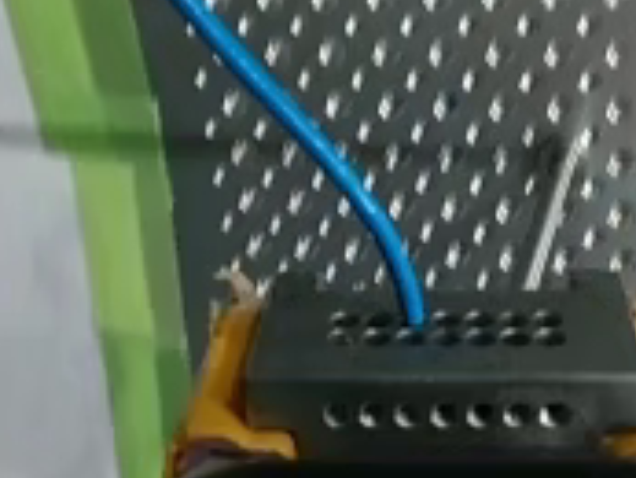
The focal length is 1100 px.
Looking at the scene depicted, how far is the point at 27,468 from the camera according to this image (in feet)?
1.794

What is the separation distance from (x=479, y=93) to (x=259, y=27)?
81mm

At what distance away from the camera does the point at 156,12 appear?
1.317 feet

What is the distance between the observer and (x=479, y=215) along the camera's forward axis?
0.397 meters

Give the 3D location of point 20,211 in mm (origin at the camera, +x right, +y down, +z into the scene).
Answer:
(-121, -12, 468)

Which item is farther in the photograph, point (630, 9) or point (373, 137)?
point (373, 137)

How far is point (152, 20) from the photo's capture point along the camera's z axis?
1.324ft

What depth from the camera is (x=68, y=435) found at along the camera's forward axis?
0.524 m

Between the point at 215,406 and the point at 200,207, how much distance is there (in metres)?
0.315

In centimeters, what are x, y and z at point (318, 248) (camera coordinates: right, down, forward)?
(0.0, 0.4, 42.7)

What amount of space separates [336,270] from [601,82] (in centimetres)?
12.8

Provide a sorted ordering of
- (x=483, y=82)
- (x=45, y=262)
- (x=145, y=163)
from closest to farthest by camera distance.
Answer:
(x=483, y=82), (x=145, y=163), (x=45, y=262)

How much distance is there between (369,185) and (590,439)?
0.291 meters

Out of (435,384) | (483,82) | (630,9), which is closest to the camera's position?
(435,384)

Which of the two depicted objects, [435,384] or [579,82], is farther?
[579,82]

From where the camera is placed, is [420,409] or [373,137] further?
[373,137]

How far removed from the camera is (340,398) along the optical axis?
0.119 meters

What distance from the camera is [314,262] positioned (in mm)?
430

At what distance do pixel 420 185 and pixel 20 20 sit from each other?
161mm

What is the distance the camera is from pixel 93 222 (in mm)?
456

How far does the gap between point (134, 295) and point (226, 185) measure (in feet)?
0.236

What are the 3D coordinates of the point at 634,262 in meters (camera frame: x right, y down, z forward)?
(0.113, 0.009, 0.387)

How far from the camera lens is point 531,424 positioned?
11.7 cm
